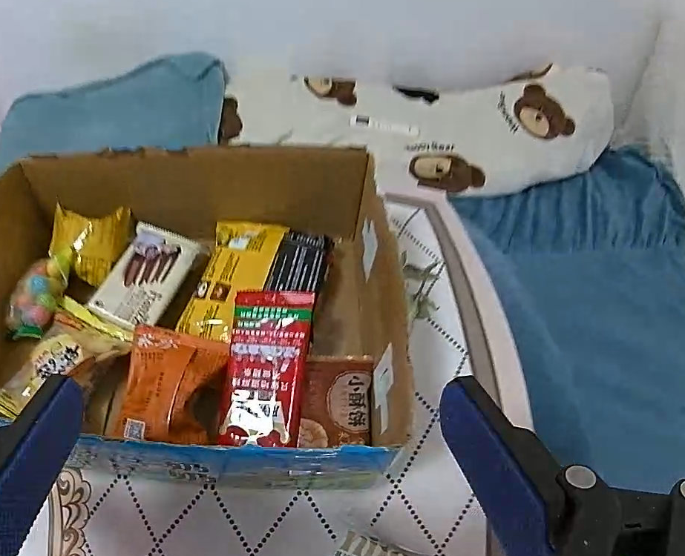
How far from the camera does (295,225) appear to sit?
41.5 centimetres

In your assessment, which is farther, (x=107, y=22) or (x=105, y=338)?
(x=107, y=22)

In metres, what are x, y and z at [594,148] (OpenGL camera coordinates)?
(0.629, 0.297, -0.973)

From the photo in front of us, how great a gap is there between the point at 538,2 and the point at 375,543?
3.763 ft

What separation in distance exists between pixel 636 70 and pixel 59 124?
160.7cm

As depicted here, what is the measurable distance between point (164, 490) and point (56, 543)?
3.88 inches

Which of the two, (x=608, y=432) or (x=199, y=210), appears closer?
(x=199, y=210)

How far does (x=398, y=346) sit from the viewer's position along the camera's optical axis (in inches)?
10.62

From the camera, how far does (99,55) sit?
0.986 meters

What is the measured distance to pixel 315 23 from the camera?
0.975 meters

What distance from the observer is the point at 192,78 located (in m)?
1.000

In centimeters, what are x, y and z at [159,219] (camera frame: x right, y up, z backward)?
(-16.7, 5.4, -39.5)

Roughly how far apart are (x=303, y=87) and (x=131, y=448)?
1.004 m

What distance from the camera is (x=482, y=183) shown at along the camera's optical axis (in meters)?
0.948

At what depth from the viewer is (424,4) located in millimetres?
935

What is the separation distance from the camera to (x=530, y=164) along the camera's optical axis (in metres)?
0.948

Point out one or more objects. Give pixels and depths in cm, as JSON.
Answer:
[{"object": "brown packet", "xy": [338, 400], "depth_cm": 30.7}]

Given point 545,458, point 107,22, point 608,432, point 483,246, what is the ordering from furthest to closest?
point 107,22 > point 608,432 > point 483,246 > point 545,458
